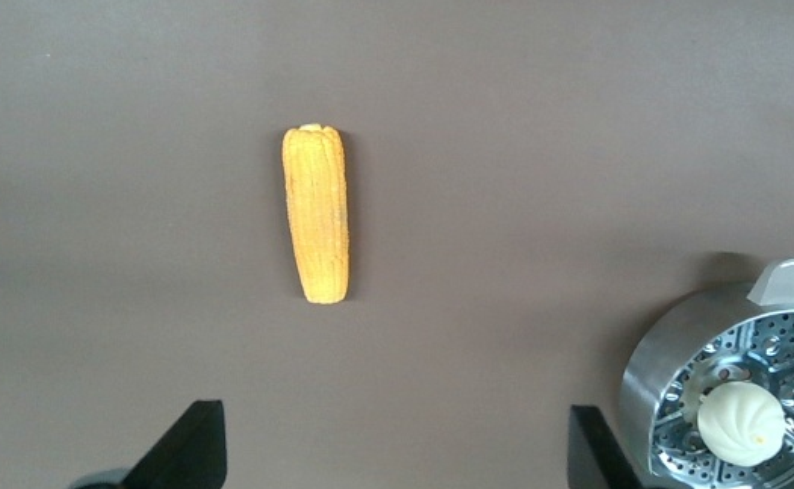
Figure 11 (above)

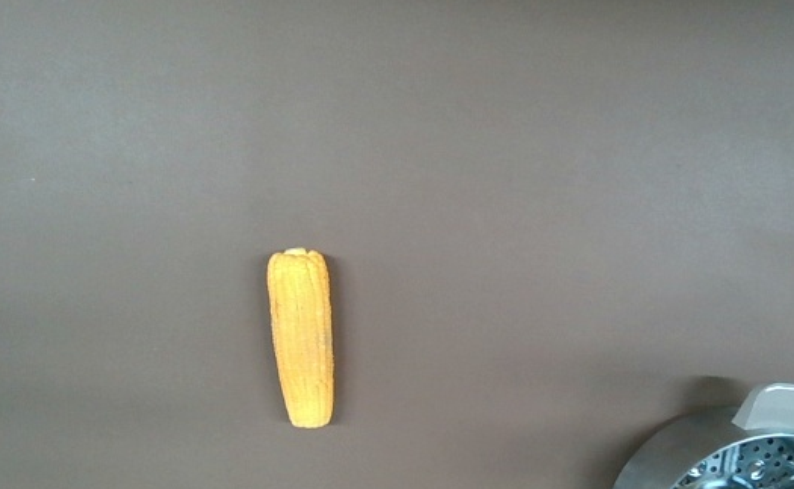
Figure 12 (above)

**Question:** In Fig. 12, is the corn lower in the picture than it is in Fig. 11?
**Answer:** Yes

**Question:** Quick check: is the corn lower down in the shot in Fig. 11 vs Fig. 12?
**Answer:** No

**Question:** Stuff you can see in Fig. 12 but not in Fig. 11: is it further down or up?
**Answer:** Up

